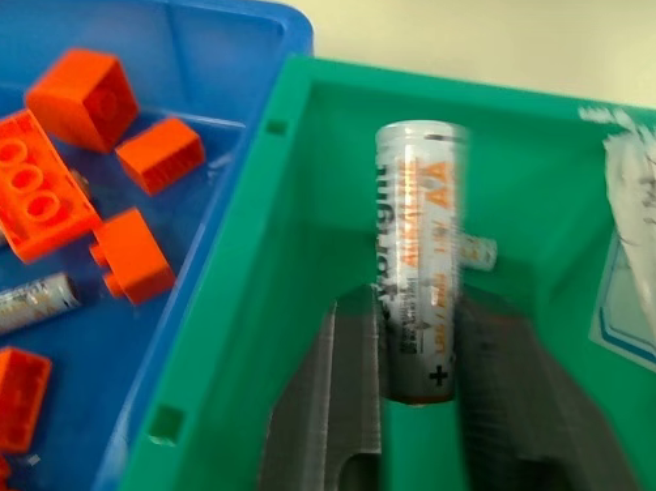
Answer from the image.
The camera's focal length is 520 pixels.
The distance between the camera and the battery at pixel (421, 257) comes out to 8.5cm.
The estimated depth of pixel (352, 101) from the camera is 16.9cm.
The camera depth at pixel (175, 128) is 23.7cm.
Between pixel (418, 129) and pixel (120, 331), the one more in the foreground is pixel (418, 129).
